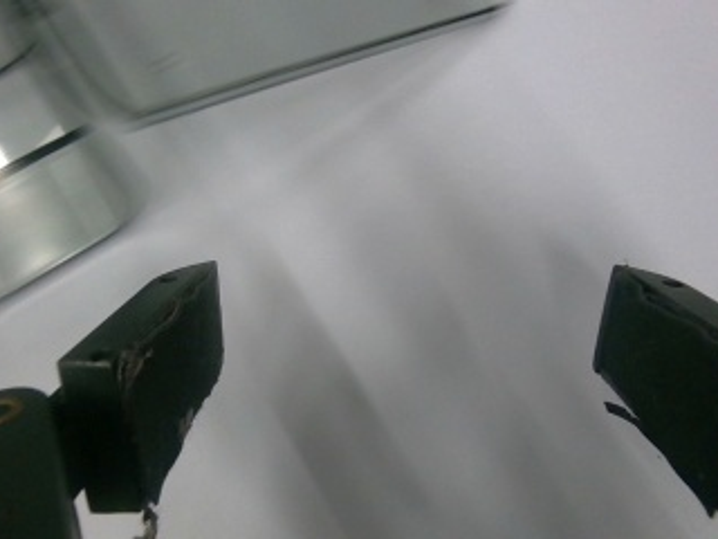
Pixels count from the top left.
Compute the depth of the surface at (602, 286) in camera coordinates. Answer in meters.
0.140 meters
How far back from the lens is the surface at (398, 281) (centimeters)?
13.5 centimeters
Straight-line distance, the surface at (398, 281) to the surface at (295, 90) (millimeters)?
65 millimeters
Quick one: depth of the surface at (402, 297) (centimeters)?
13.4 centimeters
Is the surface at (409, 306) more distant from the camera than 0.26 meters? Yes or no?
no
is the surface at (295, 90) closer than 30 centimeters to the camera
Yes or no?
yes
